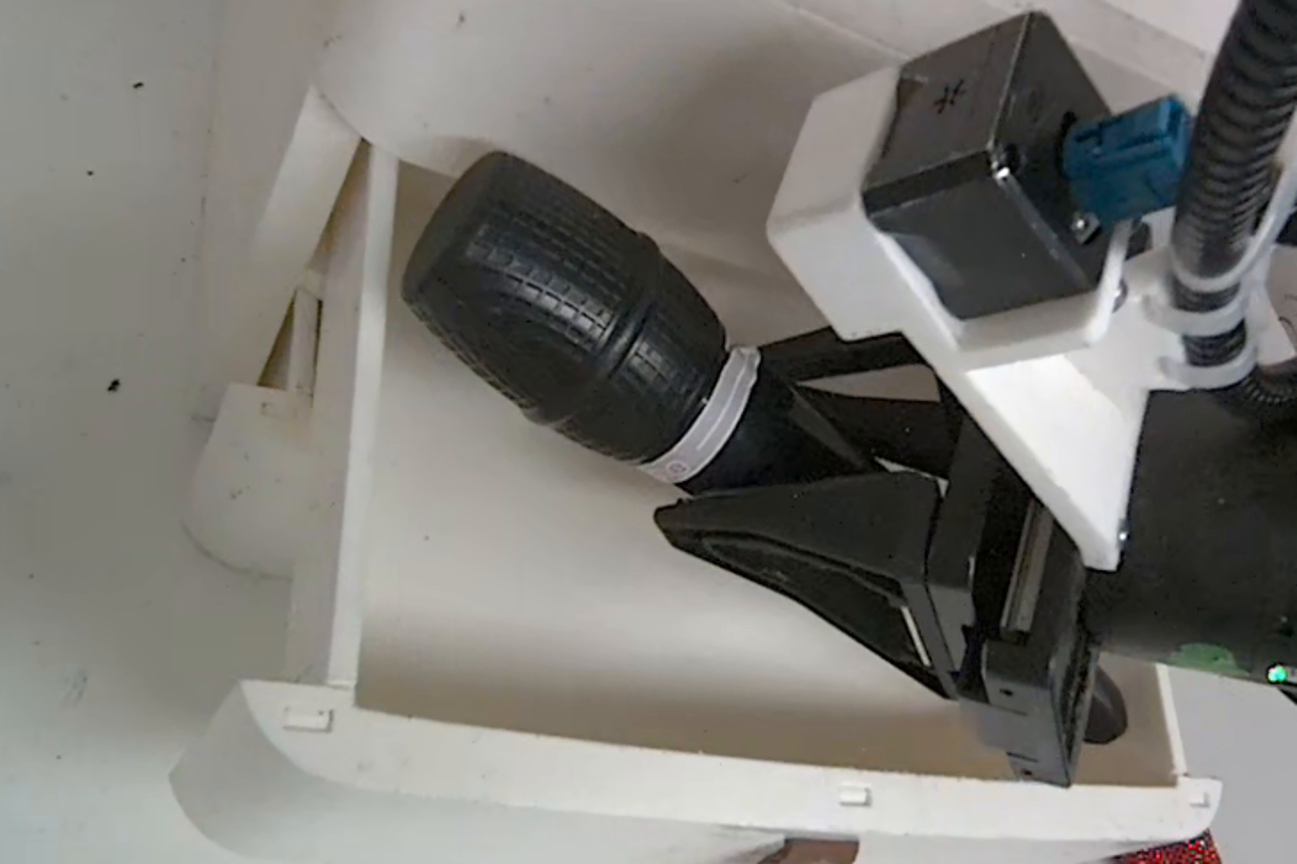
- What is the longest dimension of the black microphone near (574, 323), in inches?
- 3.5 inches
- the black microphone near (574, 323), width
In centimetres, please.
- 4.1 centimetres
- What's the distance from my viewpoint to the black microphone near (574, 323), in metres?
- 0.242 metres
